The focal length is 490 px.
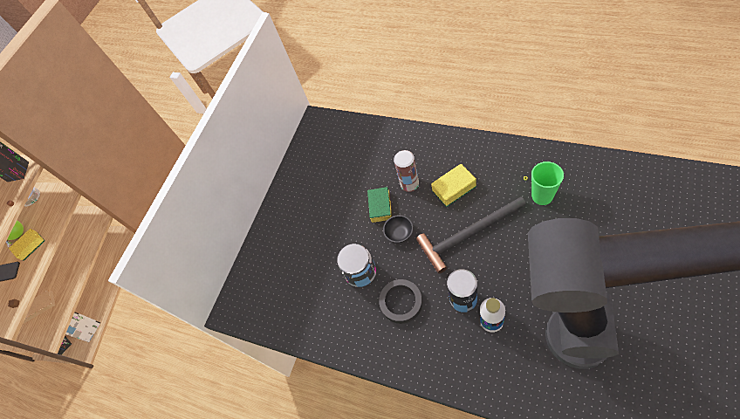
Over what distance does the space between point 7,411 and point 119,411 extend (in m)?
0.528

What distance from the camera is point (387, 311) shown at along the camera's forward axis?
3.934 ft

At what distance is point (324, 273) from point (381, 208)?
0.769 ft

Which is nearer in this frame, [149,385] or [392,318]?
[392,318]

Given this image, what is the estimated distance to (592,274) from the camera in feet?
2.310

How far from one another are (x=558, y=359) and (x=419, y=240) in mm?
426

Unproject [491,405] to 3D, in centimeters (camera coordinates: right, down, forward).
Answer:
(26.8, 43.1, 107.7)

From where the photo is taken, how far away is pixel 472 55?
249.9 centimetres

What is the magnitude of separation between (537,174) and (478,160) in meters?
0.188

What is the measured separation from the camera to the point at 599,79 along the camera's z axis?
2.278m

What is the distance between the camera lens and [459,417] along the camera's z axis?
171.2 cm

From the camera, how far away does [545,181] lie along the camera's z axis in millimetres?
1272

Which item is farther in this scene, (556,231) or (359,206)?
(359,206)

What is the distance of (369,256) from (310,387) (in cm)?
87.9

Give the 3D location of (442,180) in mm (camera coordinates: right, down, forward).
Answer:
(197, -79, 1326)

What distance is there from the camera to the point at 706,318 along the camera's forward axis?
1078 mm

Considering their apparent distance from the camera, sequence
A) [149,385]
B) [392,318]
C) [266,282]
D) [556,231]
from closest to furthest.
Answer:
[556,231] → [392,318] → [266,282] → [149,385]

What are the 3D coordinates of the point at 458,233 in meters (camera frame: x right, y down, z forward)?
(0.228, 0.062, 1.261)

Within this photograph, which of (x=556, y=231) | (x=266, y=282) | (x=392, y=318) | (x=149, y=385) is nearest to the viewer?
(x=556, y=231)

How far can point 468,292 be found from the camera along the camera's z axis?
1082mm

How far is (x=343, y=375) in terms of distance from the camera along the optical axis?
1856mm

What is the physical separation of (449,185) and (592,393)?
1.939ft

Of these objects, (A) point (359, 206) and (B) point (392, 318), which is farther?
(A) point (359, 206)
